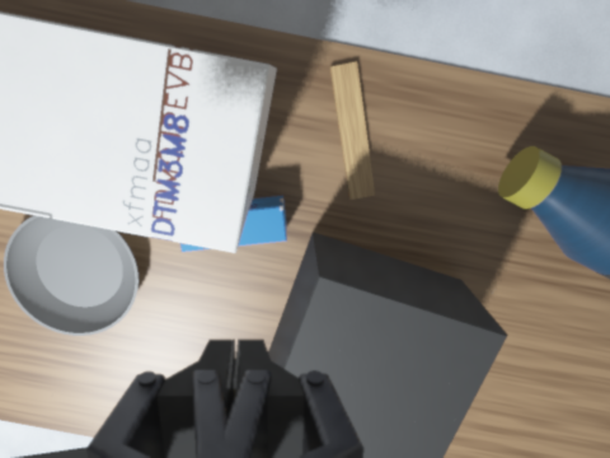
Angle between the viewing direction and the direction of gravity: 17°
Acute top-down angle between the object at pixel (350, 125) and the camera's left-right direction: 80°
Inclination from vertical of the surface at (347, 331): 90°
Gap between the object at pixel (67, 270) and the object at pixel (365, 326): 9.0cm
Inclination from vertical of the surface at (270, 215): 89°
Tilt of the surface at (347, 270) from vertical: 0°
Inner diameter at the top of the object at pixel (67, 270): 7.8cm
